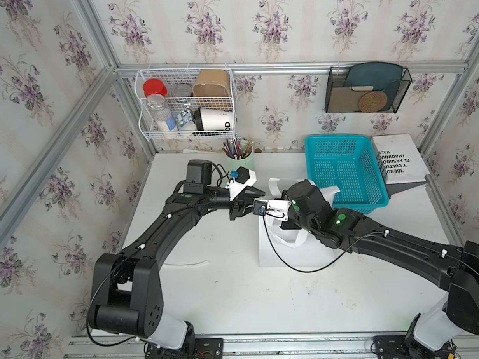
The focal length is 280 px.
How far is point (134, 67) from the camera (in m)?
0.954
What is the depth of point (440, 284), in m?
0.458
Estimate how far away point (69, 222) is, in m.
0.784
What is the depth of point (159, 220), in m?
0.563
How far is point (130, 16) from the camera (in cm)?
85.8
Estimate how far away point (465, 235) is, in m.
1.022
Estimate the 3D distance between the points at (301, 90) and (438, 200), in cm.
67.6
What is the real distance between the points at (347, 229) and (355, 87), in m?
0.575
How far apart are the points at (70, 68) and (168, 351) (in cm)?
78.1
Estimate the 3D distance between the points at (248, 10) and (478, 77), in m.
0.785
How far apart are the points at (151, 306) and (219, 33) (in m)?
0.809
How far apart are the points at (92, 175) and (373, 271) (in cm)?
92.9
